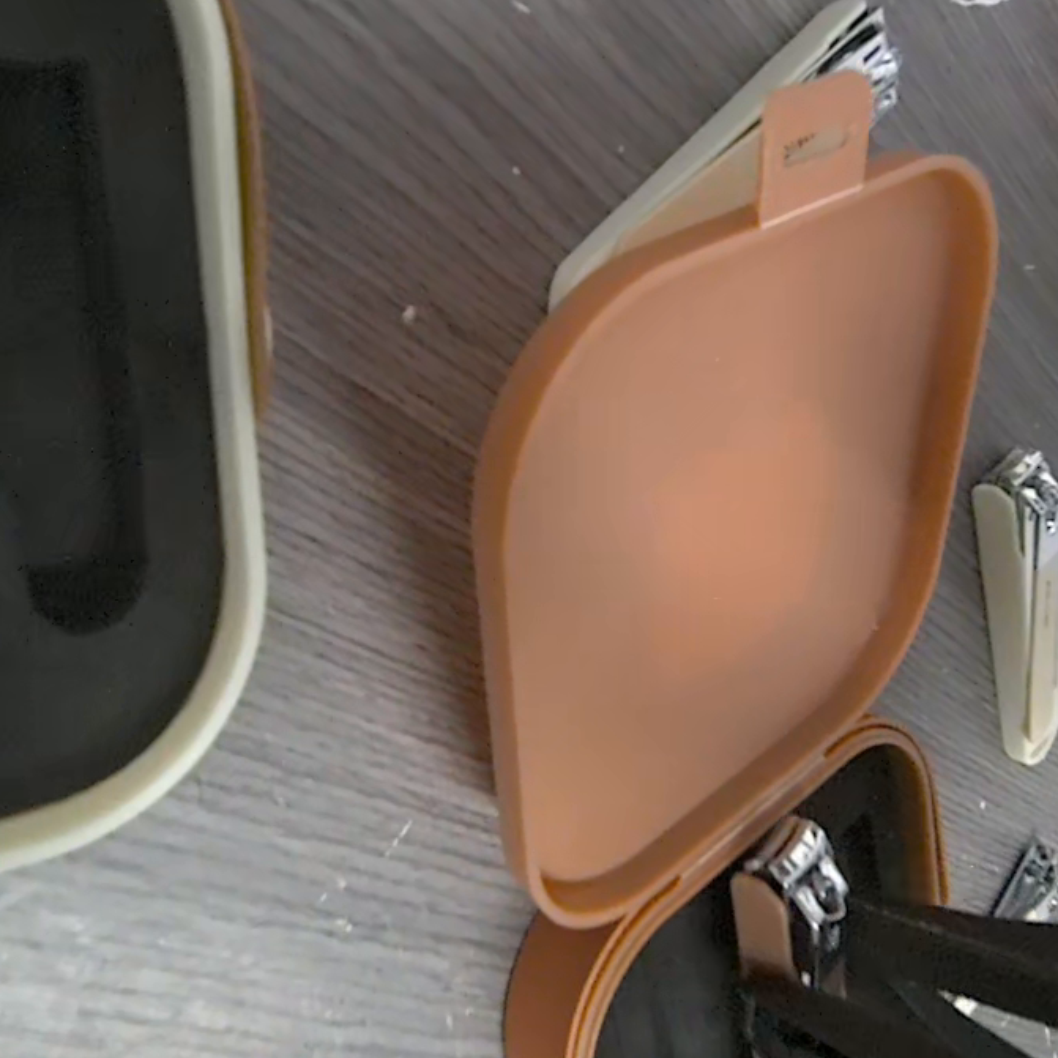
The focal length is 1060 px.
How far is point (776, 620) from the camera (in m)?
0.18
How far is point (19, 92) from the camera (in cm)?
11.1
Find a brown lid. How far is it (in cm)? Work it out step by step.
Pixel: (733, 409)
Endpoints: (497, 774), (979, 177)
Size in the image = sqrt((979 - 497)**2 + (774 - 177)**2) = 767 px
Actual size ~ 11.0 cm
Distance = focal length * actual size / size in the image = 1060 * 11.0 / 767 = 15.2 cm
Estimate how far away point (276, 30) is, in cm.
13.6
